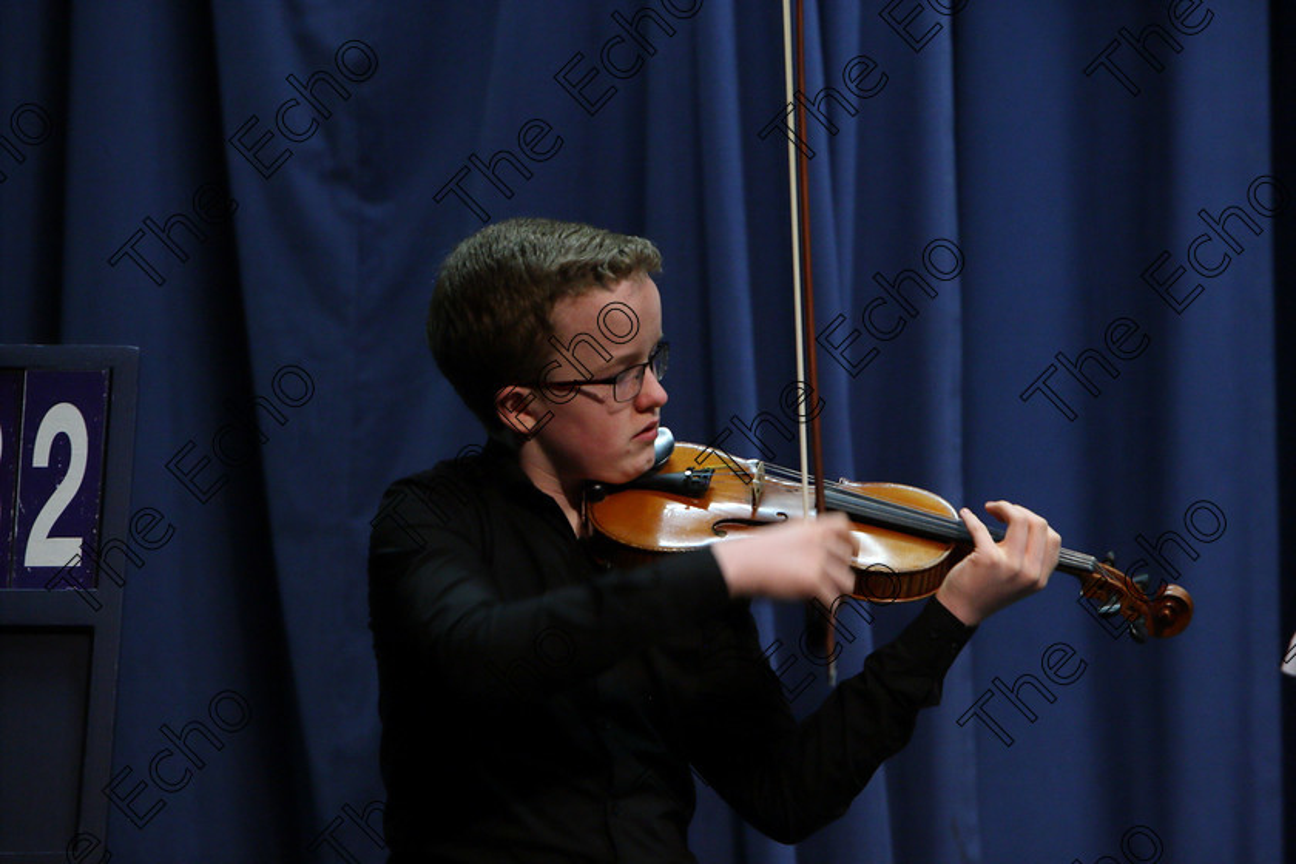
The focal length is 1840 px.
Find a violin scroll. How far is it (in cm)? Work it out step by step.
Position in the image: (1139, 604)
Opposite edges: (1086, 579), (1187, 624)
Span in the image = sqrt((1187 - 1086)^2 + (624 - 579)^2) = 111 px
Physical span ≈ 10.1 cm
Depth = focal length * physical span / span in the image = 1840 * 10.1 / 111 = 167.4 cm
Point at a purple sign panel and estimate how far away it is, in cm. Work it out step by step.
Position in the image: (60, 479)
Opposite edges: (51, 587), (68, 371)
Span in the image = sqrt((68 - 51)^2 + (587 - 371)^2) = 217 px
Physical span ≈ 19.4 cm
Depth = focal length * physical span / span in the image = 1840 * 19.4 / 217 = 164.5 cm
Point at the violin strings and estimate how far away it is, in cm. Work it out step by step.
Position in the image: (912, 517)
Opposite edges: (724, 468), (1094, 570)
Span in the image = sqrt((1094 - 724)^2 + (570 - 468)^2) = 384 px
Physical span ≈ 34.4 cm
Depth = focal length * physical span / span in the image = 1840 * 34.4 / 384 = 164.8 cm
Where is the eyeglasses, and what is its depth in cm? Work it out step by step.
Position in the image: (622, 378)
Opposite edges: (533, 386), (665, 364)
Span in the image = sqrt((665 - 533)^2 + (386 - 364)^2) = 134 px
Physical span ≈ 11.7 cm
Depth = focal length * physical span / span in the image = 1840 * 11.7 / 134 = 160.7 cm
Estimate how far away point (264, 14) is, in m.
2.107
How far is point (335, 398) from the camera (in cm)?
214.9
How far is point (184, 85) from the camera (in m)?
2.148
